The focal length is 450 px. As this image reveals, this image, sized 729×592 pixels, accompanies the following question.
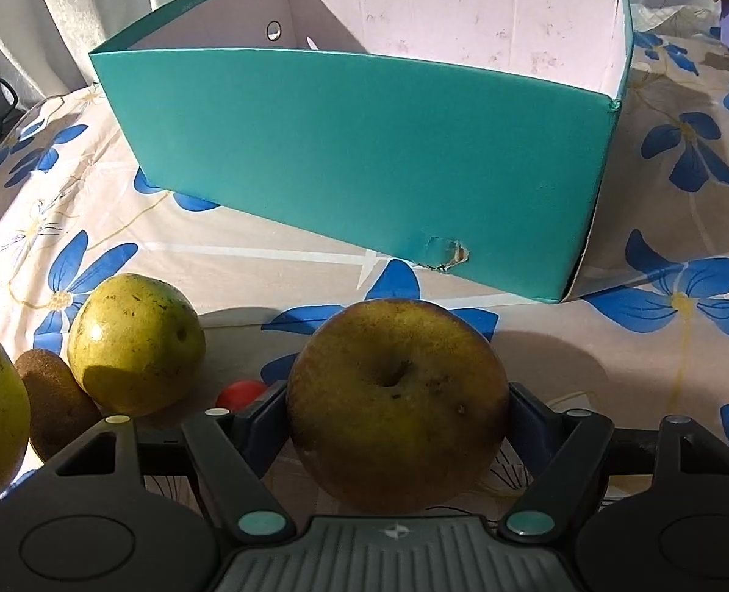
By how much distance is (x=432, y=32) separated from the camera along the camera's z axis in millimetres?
317

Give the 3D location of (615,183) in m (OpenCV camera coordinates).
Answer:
(0.150, -0.067, 0.238)

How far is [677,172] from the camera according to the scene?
23.9cm

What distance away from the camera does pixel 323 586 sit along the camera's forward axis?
0.046m

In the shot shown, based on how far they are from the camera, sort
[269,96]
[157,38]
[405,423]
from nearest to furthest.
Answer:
1. [405,423]
2. [269,96]
3. [157,38]

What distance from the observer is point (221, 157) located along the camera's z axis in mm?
225

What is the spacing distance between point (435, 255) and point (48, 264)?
26.6 cm

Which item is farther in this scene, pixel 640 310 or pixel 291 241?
pixel 291 241

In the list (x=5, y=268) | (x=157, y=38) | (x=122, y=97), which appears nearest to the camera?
(x=122, y=97)

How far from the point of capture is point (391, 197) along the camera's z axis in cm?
19.3

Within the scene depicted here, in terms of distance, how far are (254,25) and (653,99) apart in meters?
0.342

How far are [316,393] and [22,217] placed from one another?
1.184ft

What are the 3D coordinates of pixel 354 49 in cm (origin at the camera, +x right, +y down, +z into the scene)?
(-1.1, -21.7, 36.0)

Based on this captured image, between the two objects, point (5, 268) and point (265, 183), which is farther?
point (5, 268)

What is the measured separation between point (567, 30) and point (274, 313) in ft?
0.914

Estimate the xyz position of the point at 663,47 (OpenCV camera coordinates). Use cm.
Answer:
(32.4, -27.2, 36.4)

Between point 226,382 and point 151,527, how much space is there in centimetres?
14.9

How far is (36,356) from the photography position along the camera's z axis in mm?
172

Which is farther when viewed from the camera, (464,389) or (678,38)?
(678,38)

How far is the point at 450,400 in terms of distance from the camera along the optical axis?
10.8 cm

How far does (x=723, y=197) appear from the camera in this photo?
8.84 inches

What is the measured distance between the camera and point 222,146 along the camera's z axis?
0.714 ft

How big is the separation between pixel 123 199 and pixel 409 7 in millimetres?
263
